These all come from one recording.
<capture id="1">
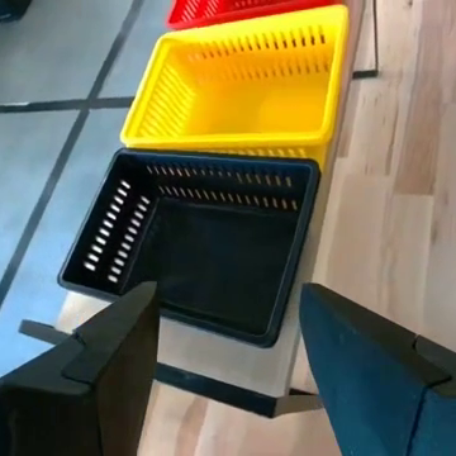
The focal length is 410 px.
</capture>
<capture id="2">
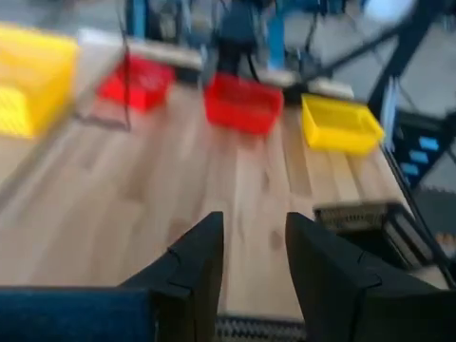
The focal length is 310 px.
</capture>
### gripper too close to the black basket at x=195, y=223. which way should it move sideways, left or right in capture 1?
right

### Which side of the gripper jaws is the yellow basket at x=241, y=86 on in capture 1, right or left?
right

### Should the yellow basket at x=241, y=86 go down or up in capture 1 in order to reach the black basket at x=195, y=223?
down

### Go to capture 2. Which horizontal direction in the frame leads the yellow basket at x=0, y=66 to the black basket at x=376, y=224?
right

